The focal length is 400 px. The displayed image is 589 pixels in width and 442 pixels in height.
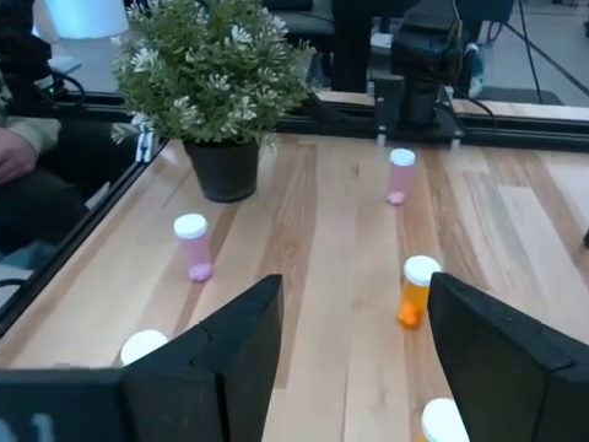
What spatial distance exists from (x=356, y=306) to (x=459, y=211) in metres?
0.190

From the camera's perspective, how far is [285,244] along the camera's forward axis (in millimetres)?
408

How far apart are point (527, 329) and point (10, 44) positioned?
29.16 inches

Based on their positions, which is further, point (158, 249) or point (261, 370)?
point (158, 249)

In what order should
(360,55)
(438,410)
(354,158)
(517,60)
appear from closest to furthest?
(438,410) < (354,158) < (360,55) < (517,60)

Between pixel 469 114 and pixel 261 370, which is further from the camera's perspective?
pixel 469 114

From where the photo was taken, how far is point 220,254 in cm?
39.9

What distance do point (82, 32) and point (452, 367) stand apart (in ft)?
13.500

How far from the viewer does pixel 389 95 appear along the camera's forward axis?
0.657 meters

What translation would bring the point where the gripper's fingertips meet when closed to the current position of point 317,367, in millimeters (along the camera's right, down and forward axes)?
(-1, 92, 191)

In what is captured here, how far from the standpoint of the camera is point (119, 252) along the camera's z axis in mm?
406

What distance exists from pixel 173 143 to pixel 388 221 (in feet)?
1.104

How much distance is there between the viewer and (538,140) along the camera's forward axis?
55.4 centimetres

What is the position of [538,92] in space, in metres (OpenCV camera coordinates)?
(1.695, -0.893, 2.643)

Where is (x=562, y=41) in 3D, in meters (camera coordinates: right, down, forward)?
(2.651, -1.781, 3.733)

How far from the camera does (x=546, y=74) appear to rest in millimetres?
3006

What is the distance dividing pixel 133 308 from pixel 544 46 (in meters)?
4.474

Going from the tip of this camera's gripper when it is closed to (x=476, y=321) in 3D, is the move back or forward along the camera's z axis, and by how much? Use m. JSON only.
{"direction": "back", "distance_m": 0.032}

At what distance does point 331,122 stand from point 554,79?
315.8cm

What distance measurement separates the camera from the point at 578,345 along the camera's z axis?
0.205 ft

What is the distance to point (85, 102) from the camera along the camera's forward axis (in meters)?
0.671

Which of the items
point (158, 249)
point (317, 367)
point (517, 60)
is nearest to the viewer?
point (317, 367)

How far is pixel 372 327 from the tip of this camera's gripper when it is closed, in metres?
0.233

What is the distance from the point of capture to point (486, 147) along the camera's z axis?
563mm

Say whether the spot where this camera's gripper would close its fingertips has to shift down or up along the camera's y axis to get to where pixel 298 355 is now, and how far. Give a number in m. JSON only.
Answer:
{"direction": "down", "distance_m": 0.085}

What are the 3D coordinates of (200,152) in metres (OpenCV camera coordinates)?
(-0.095, -0.070, 0.416)

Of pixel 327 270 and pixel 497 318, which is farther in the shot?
pixel 327 270
